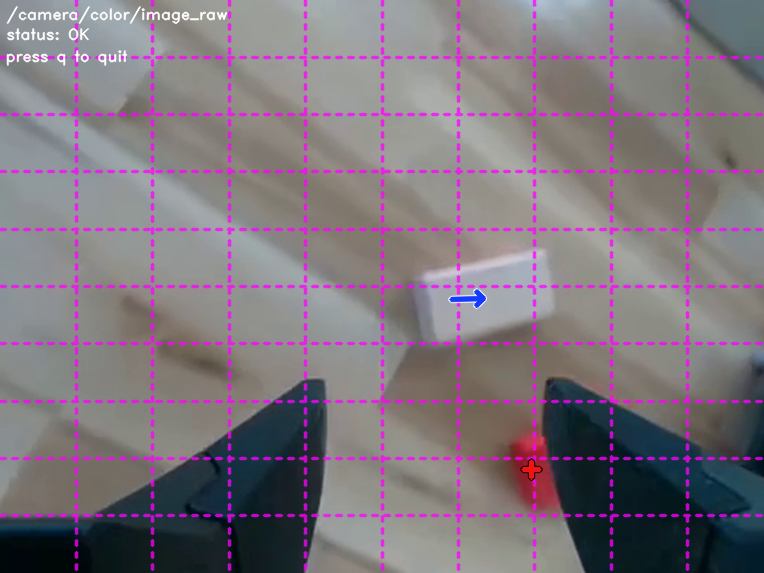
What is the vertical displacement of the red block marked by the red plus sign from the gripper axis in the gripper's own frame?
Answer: Down: 104 mm.
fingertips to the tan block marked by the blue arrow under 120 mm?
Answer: No.
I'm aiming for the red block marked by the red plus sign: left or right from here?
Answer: Right.
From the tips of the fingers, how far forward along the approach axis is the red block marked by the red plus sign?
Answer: 119 mm.
